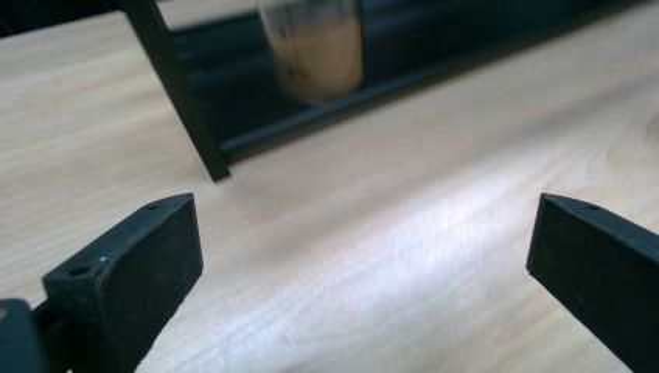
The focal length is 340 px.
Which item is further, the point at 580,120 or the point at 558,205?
the point at 580,120

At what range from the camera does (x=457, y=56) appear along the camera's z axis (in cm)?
30.0

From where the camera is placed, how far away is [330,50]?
25.6 centimetres

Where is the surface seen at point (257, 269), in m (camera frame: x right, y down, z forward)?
(-0.041, 0.047, 0.193)

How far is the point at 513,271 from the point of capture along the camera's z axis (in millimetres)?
186

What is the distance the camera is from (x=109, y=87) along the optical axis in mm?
342

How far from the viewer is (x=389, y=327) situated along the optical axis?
17.1 centimetres

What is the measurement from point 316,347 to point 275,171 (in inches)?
4.76

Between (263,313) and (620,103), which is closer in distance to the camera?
(263,313)

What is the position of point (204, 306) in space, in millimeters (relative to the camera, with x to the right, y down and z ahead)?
(-67, 64, 181)

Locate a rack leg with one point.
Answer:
[182, 109]

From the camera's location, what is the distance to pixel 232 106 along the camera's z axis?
282 mm

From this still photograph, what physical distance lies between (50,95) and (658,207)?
20.12 inches

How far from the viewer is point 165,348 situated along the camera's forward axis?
17.0 centimetres

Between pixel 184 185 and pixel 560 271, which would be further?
pixel 184 185

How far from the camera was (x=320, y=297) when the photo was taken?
181mm

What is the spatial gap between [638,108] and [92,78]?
504 millimetres
